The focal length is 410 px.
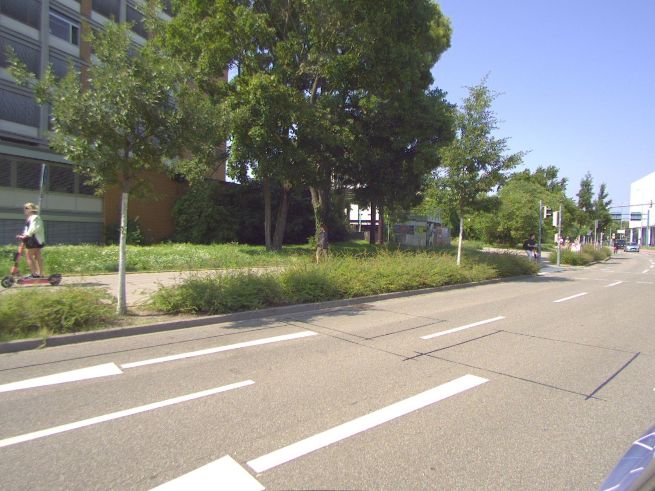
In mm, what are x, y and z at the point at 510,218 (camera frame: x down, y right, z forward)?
(-3006, 21066, 47044)

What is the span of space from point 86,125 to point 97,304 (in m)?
2.94

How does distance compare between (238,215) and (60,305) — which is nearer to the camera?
(60,305)

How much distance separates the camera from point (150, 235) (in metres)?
25.2

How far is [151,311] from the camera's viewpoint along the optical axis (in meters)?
7.50

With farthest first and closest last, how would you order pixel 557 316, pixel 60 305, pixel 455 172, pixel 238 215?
pixel 238 215, pixel 455 172, pixel 557 316, pixel 60 305

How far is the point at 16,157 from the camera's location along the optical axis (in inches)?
742

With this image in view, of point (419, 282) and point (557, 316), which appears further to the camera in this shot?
point (419, 282)

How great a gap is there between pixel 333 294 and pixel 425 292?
3049 millimetres

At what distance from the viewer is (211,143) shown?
24.3 feet

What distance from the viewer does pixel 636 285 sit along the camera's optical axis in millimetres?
14087

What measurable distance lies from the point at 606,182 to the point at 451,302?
1449 inches

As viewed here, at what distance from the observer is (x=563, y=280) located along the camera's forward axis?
600 inches

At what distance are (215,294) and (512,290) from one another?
8.89 metres

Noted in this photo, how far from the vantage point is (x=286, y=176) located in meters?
16.5

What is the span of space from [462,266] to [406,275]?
4.88 metres

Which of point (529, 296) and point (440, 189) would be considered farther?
point (440, 189)

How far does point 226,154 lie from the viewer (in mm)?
18484

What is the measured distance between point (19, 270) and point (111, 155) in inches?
184

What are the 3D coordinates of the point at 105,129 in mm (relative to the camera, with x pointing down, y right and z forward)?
(-1705, -3369, 6105)

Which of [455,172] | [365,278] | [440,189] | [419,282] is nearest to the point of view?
[365,278]

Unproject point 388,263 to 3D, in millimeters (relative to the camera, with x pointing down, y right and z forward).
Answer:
(497, 1725, 11527)

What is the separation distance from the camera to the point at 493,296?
11033mm
